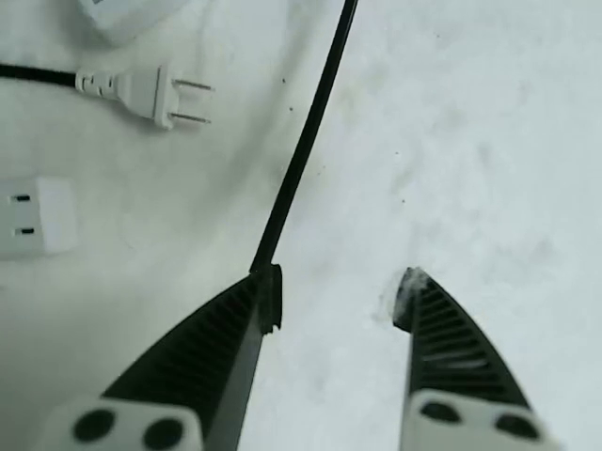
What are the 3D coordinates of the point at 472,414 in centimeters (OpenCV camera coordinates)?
(3.1, 3.4, 7.4)

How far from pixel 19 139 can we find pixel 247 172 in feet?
0.306

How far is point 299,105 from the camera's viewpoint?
178mm

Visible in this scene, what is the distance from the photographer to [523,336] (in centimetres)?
18.6

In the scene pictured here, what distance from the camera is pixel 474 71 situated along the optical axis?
0.181 metres

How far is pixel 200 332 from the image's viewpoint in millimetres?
101

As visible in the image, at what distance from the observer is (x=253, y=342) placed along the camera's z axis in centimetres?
11.0

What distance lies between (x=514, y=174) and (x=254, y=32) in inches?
4.92

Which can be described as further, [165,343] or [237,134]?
[237,134]

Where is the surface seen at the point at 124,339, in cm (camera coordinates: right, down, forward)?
(-7.1, 5.0, 17.9)

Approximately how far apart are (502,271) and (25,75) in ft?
0.702

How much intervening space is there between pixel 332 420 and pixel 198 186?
11.5 cm

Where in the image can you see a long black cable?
(301, 159)

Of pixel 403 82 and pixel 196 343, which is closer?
pixel 196 343

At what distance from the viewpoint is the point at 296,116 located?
0.178 m

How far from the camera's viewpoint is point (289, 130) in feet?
0.585

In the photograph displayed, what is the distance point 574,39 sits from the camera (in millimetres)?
182
